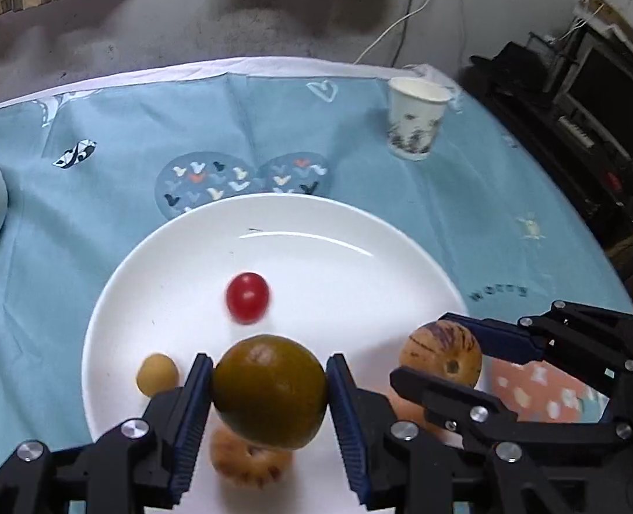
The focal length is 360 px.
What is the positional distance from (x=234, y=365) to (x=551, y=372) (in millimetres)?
301

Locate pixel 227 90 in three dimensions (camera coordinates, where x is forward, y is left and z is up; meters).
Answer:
(0.396, 0.104, 0.206)

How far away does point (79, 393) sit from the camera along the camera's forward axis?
17.7 cm

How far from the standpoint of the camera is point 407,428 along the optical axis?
7.7 cm

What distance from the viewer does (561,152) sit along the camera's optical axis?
0.854 meters

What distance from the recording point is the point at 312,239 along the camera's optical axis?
275 millimetres

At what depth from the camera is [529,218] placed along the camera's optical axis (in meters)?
0.376

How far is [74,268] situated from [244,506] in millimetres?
206

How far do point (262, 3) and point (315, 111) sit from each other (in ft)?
2.032

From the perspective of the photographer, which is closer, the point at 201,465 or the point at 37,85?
the point at 201,465

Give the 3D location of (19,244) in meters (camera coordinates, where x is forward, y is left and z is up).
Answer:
(0.224, 0.246, 0.013)

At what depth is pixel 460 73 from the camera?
1.144 meters

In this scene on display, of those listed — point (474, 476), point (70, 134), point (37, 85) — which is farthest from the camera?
point (37, 85)

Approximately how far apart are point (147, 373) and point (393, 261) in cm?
19.0

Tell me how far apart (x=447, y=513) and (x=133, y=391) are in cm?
19.3

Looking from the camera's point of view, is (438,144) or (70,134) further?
(438,144)

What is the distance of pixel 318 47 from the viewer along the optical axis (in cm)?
93.4

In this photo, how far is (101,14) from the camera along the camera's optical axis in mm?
601

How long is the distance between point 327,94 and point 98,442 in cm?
46.0

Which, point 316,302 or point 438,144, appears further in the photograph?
point 438,144

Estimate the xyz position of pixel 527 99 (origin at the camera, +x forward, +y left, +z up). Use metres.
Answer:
(0.899, -0.674, 0.486)

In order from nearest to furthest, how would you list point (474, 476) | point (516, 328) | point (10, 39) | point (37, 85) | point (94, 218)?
point (474, 476)
point (516, 328)
point (94, 218)
point (10, 39)
point (37, 85)

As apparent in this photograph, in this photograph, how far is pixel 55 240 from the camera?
0.234 m
